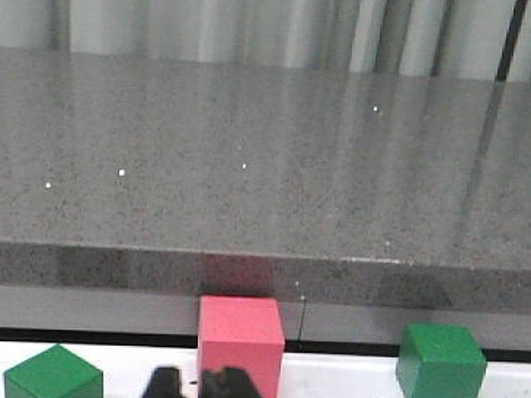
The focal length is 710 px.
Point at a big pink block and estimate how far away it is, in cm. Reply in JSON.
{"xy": [240, 333], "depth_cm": 51.4}
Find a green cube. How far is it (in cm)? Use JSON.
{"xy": [53, 390], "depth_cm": 46.2}
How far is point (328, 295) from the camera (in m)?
0.570
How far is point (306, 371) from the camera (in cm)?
57.8
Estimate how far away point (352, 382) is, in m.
0.569
